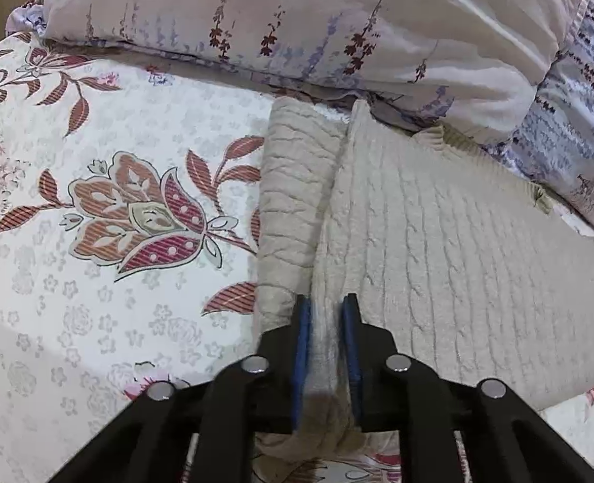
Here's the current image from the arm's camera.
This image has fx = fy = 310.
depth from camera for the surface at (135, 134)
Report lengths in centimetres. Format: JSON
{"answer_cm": 16.8}
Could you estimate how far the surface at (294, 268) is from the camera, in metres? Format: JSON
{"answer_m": 0.139}
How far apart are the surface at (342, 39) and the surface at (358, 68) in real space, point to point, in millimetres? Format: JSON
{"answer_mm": 29}
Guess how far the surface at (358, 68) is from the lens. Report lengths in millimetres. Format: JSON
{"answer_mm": 208}
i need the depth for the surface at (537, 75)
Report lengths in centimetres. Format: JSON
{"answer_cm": 23.3}
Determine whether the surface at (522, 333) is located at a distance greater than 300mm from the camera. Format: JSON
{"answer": false}
